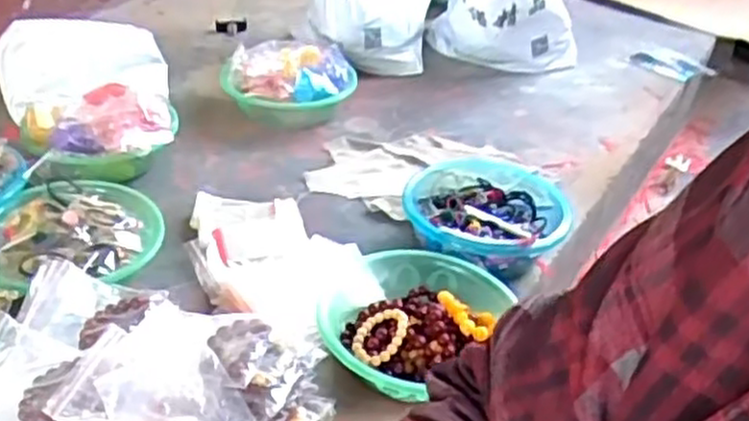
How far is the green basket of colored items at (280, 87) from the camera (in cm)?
134.3
